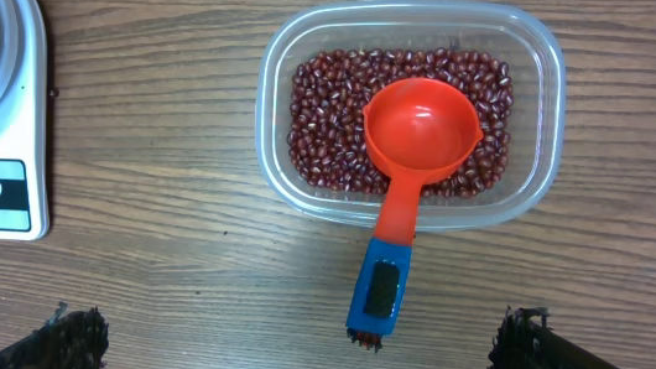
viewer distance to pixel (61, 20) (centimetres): 30.0
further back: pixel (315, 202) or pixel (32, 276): pixel (32, 276)
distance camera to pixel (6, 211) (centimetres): 28.9
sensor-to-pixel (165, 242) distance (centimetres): 29.9
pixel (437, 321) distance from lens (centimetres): 28.9
